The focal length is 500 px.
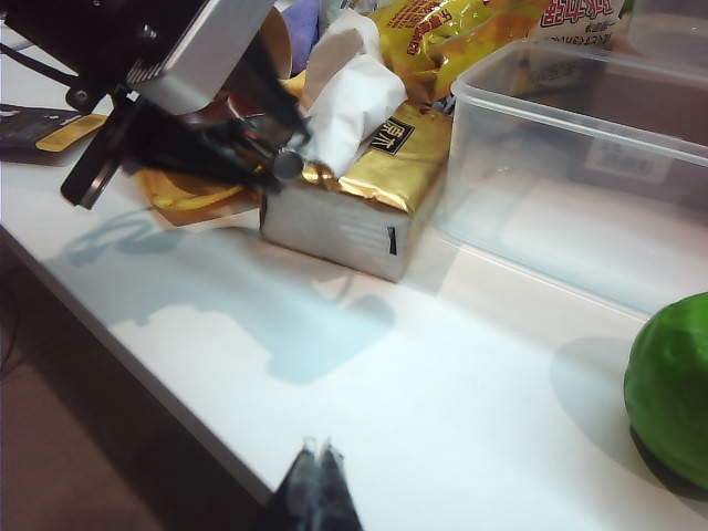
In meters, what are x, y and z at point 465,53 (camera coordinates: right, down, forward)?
(0.076, -0.153, 0.368)

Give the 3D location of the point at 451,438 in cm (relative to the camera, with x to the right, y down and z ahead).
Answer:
(4.2, 7.9, 22.9)

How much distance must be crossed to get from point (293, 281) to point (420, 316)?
0.081 metres

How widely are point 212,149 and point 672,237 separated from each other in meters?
0.250

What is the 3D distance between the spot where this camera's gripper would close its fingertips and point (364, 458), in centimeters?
13.4

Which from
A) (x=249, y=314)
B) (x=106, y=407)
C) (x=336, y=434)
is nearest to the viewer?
(x=336, y=434)

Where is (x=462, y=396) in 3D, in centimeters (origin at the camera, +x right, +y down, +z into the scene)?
(5.0, 6.5, 24.7)

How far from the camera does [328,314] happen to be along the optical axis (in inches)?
11.35

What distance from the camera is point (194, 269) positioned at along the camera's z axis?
0.316 meters

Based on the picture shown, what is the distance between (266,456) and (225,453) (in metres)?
0.020

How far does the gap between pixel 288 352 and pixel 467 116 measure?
16.9cm

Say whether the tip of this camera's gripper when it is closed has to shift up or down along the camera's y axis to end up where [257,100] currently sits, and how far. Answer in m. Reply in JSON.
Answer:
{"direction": "up", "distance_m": 0.124}

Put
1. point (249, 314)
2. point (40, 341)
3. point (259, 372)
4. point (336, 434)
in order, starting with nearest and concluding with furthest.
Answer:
1. point (336, 434)
2. point (259, 372)
3. point (249, 314)
4. point (40, 341)

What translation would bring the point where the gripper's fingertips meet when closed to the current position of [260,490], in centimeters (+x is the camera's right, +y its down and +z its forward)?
(-3.3, 5.9, 11.8)

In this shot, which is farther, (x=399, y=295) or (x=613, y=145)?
(x=399, y=295)

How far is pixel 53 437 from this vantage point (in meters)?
0.841

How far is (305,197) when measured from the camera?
30.6cm

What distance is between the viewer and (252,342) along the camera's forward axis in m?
0.271

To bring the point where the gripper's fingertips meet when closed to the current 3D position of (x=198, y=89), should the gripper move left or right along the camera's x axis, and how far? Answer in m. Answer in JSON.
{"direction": "left", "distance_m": 0.050}

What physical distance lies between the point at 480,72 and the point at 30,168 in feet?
1.168

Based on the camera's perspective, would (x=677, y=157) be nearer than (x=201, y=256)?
Yes

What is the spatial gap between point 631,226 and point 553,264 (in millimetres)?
52

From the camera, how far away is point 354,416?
0.237 m

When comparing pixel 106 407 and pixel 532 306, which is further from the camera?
pixel 106 407

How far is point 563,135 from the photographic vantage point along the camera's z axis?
0.884 feet

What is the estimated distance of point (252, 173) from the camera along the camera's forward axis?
29.7 centimetres

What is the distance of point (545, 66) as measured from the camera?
0.379m
